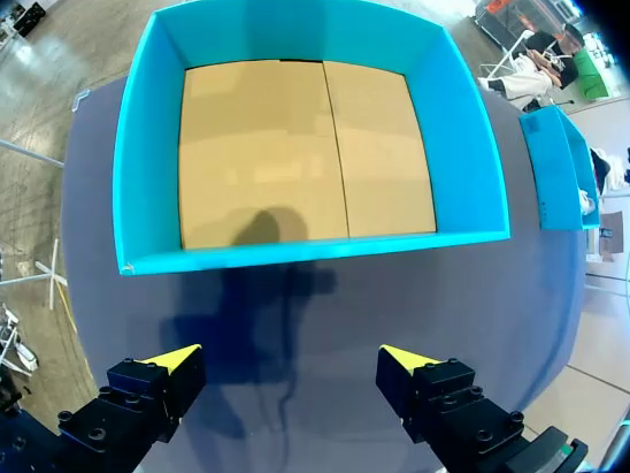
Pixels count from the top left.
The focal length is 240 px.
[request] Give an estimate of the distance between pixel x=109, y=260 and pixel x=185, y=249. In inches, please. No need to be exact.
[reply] Estimated: 5 in.
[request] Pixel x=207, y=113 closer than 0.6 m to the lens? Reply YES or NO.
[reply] YES
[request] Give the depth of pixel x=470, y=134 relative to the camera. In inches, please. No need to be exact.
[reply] The depth is 9 in.
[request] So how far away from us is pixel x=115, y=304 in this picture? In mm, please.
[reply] Roughly 249 mm.
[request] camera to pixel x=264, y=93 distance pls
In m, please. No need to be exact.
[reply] About 0.29 m.
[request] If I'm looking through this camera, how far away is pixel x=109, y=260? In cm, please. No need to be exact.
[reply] Pixel x=109, y=260 sits about 25 cm away.
